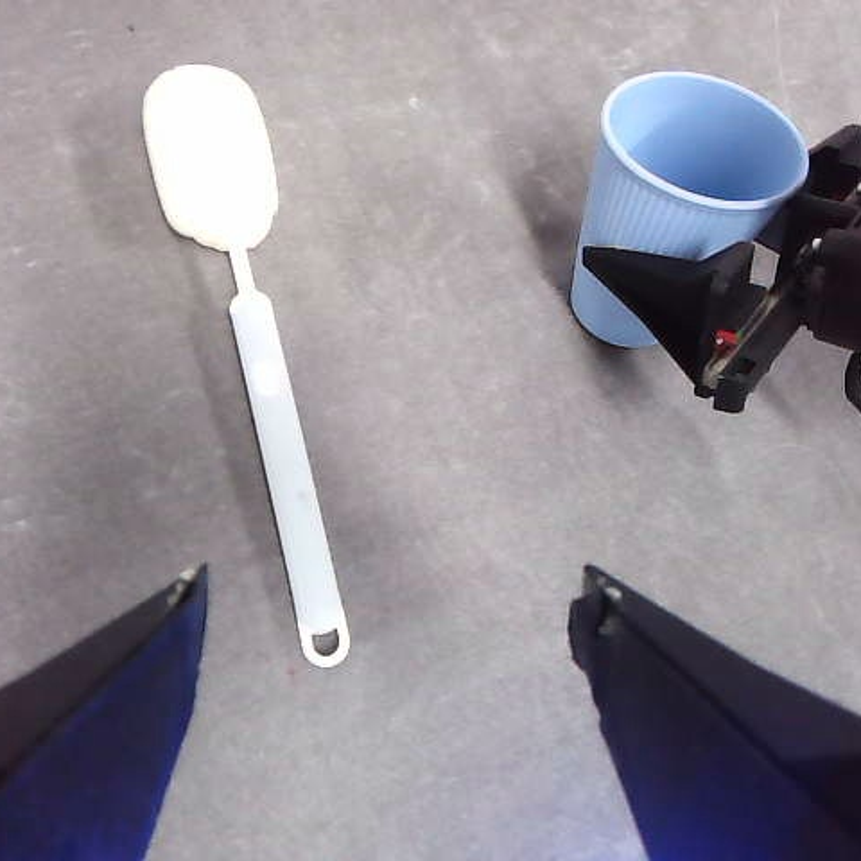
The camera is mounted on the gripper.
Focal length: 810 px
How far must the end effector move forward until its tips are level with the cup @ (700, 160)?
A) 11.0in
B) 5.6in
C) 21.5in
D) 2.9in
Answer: A)
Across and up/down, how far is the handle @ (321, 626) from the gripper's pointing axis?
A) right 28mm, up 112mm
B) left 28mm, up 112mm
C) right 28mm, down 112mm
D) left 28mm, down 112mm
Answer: D)
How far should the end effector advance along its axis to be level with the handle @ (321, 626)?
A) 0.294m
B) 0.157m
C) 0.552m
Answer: B)
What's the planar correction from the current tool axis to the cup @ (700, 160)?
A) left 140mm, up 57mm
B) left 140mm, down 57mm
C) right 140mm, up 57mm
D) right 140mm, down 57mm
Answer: C)
